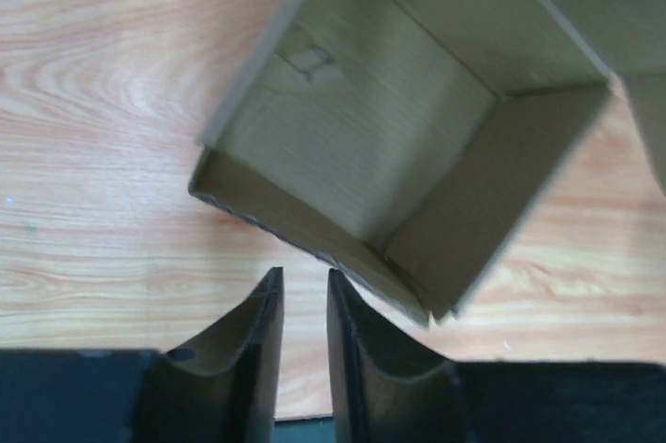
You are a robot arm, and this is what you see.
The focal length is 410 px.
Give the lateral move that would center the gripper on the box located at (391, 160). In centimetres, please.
Right 4 cm.
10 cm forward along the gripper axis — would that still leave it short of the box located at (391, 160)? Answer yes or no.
No.
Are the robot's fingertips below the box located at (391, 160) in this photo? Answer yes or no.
Yes.
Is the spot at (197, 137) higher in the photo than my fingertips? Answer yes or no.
Yes.
